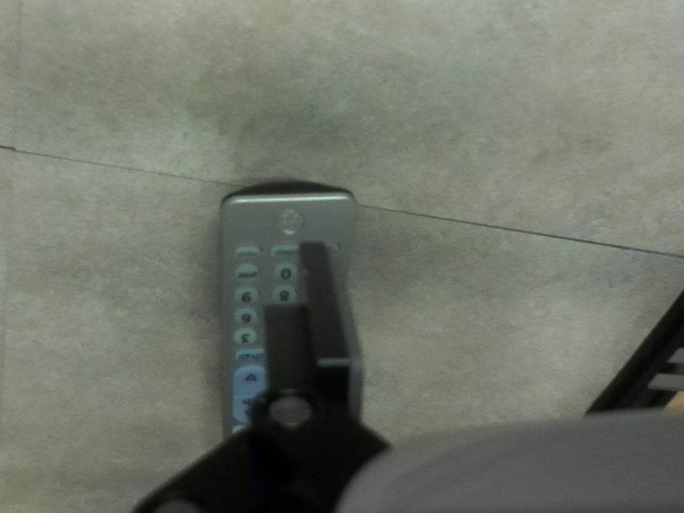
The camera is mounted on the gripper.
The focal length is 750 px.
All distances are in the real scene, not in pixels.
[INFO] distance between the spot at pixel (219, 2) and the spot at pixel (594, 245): 194mm.
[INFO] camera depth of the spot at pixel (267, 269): 279mm.
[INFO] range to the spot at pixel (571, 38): 268mm.
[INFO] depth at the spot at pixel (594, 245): 335mm.
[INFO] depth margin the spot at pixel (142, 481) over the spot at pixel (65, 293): 97mm.
